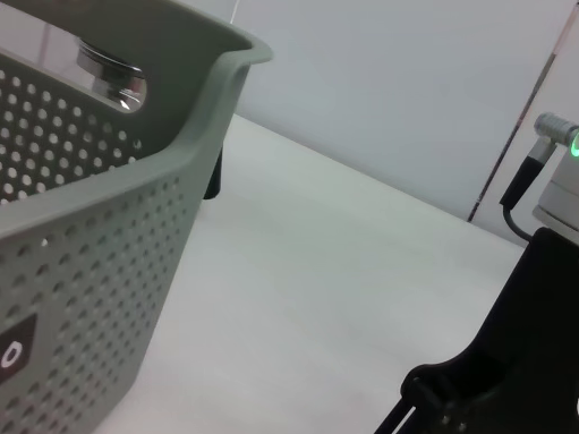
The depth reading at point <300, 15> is 87.5 cm.
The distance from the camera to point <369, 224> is 71.6 cm.
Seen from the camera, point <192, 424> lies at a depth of 35.7 cm.
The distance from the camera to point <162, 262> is 30.3 cm.
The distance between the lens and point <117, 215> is 23.5 cm.
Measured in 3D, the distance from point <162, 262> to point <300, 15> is 63.8 cm.
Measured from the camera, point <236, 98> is 29.9 cm away.
